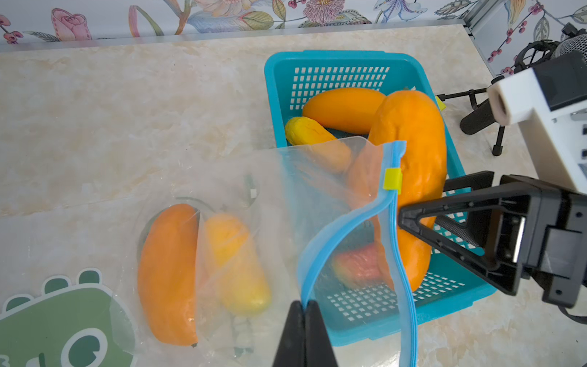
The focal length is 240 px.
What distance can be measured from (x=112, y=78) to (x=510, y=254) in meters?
0.534

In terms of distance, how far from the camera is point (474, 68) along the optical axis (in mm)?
575

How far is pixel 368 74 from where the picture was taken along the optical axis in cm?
39.3

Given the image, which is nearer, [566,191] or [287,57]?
[566,191]

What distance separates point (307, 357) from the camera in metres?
0.068

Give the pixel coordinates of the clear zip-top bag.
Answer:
(300, 191)

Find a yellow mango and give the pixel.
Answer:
(235, 264)

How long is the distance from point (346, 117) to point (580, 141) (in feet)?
0.836

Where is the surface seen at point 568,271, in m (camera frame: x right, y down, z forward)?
(0.170, 0.051, 0.143)

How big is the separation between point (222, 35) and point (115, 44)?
179 millimetres

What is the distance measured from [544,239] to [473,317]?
1.041ft

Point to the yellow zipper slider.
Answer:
[392,179]

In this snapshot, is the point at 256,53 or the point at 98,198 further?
the point at 256,53

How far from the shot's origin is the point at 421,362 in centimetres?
35.4

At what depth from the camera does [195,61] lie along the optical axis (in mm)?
432

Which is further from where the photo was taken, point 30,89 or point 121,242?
point 30,89

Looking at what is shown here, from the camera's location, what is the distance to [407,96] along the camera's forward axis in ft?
0.799

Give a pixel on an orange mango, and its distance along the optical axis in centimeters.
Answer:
(412,143), 23.1 centimeters

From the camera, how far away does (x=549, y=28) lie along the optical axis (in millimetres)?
522

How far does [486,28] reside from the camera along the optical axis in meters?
0.642

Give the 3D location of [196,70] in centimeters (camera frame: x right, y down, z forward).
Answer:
(-16.6, -18.4, 42.7)
